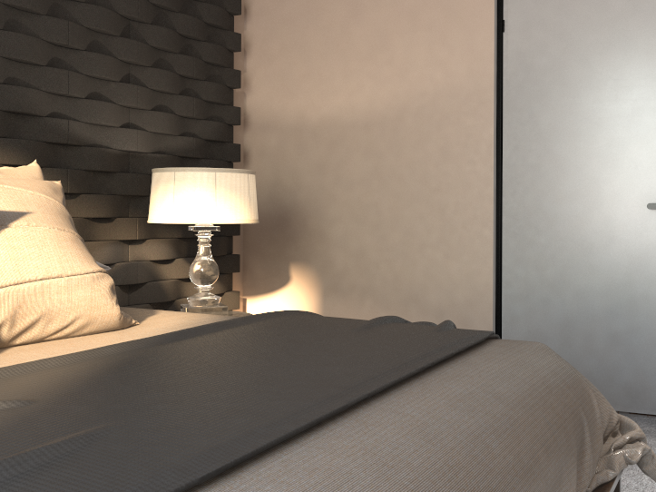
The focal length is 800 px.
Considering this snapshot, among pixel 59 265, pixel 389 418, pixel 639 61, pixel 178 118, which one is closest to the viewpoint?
pixel 389 418

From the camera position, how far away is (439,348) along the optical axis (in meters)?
1.81

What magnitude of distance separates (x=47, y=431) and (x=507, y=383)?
3.10 ft

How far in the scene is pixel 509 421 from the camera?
1.51 metres

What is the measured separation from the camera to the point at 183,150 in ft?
13.1

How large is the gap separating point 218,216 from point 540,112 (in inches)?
64.4

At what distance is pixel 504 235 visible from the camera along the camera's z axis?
12.8 feet

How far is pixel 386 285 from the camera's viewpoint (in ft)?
13.7

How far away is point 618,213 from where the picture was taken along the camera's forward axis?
3614 mm

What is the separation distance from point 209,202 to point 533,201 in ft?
5.15

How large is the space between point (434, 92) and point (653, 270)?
138 centimetres

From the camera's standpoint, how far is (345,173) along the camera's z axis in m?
4.26

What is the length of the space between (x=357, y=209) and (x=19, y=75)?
1759 mm

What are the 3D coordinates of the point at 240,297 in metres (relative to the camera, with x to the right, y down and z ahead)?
(-0.48, 0.29, 4.59)

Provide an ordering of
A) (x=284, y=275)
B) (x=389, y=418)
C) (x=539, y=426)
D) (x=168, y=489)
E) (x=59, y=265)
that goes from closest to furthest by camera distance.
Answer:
1. (x=168, y=489)
2. (x=389, y=418)
3. (x=539, y=426)
4. (x=59, y=265)
5. (x=284, y=275)

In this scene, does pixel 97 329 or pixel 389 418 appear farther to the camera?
pixel 97 329

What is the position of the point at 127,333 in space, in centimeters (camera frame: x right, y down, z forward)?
(-50, 22, 207)

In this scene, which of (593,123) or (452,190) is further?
(452,190)

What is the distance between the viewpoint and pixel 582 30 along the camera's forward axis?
12.0 feet

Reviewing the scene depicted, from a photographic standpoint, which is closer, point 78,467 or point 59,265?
point 78,467

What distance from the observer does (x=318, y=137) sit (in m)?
4.33

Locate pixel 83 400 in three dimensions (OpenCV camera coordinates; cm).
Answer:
(-37, 24, 129)

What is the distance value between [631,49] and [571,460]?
98.1 inches
